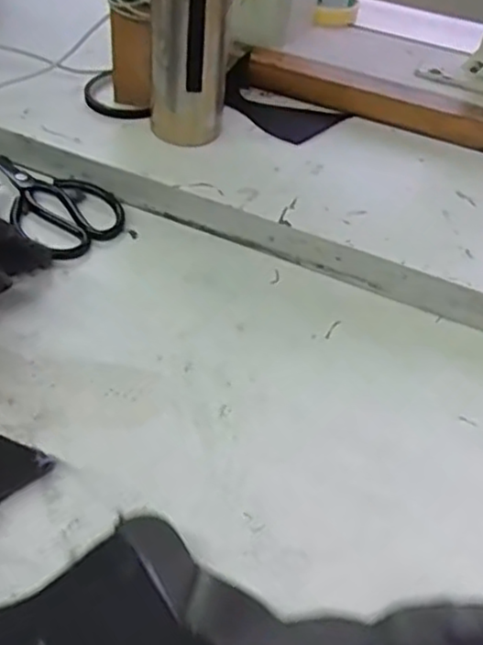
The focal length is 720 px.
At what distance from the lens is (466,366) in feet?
1.949

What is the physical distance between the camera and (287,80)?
31.92 inches

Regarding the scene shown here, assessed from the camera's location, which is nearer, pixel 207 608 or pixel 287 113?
pixel 207 608

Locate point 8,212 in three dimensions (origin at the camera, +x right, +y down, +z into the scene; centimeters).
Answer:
(-22.8, -10.8, 68.9)

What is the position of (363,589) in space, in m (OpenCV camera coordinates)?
(0.077, 0.170, 0.471)

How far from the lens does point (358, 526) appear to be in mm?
498

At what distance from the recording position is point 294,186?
68.2 centimetres

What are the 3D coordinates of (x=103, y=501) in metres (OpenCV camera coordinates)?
(-0.093, 0.119, 0.483)

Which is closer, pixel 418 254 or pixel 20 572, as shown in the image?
pixel 20 572

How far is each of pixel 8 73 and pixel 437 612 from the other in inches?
25.64

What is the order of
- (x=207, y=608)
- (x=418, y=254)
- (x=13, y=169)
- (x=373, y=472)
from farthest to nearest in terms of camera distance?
(x=13, y=169)
(x=418, y=254)
(x=373, y=472)
(x=207, y=608)

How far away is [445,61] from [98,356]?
0.562 meters

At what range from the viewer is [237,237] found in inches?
26.31

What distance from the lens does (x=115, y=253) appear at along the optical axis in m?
0.653

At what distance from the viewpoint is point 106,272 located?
0.632m

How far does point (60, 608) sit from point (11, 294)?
274 mm

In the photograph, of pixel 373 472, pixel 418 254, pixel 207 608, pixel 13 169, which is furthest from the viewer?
pixel 13 169

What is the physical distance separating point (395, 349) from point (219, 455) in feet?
0.593

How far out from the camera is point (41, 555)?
1.496ft

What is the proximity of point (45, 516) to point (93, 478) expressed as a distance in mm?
41

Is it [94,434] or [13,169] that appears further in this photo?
[13,169]

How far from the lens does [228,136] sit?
73.9cm

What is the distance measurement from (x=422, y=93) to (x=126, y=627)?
641 mm
